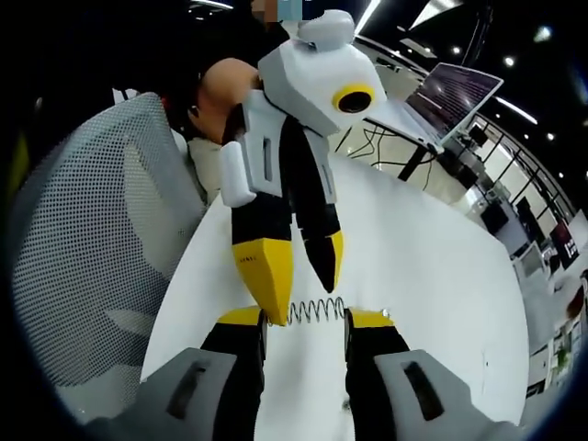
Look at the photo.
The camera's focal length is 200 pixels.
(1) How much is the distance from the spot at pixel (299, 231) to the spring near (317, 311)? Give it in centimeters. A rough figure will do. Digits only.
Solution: 11
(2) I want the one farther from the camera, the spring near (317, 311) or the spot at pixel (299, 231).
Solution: spot at pixel (299, 231)
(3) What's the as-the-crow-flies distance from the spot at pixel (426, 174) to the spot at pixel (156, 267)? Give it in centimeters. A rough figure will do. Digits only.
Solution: 353
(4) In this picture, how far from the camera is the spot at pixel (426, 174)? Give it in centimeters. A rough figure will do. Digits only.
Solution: 272
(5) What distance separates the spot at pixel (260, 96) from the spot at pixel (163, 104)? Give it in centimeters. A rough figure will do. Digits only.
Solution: 14
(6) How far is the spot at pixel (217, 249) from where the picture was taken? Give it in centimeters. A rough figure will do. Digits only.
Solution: 22
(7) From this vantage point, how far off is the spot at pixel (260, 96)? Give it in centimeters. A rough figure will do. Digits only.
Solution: 9
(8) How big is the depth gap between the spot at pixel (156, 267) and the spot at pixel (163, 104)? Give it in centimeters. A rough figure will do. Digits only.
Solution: 4
